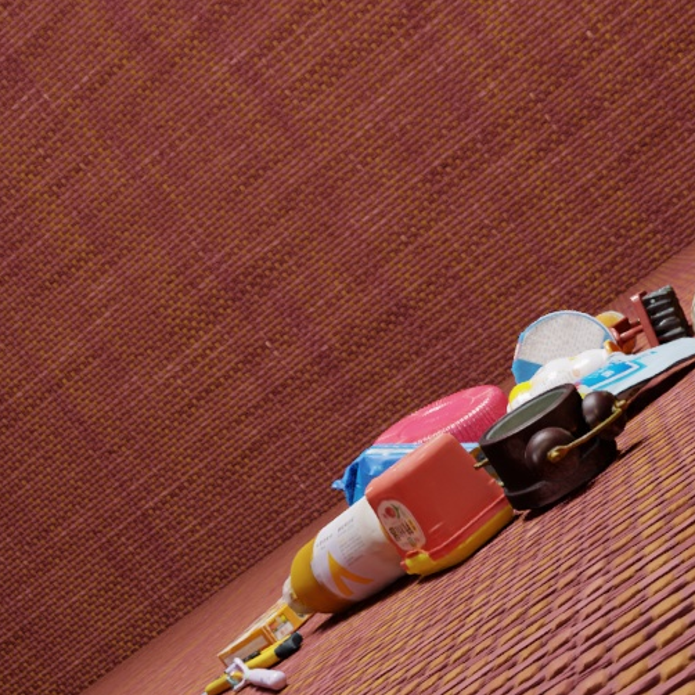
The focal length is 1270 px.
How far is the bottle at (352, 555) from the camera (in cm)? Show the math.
Endpoints: (283, 600), (385, 533)
Actual size ≈ 9.7 cm
Size in the image = √((385 - 283)² + (600 - 533)²) = 122 px
Depth = focal length × actual size / size in the image = 1270 × 9.7 / 122 = 101.0 cm
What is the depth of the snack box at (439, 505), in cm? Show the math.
Endpoints: (390, 541), (487, 472)
Actual size ≈ 8.5 cm
Size in the image = √((487 - 390)² + (541 - 472)²) = 119 px
Depth = focal length × actual size / size in the image = 1270 × 8.5 / 119 = 90.7 cm
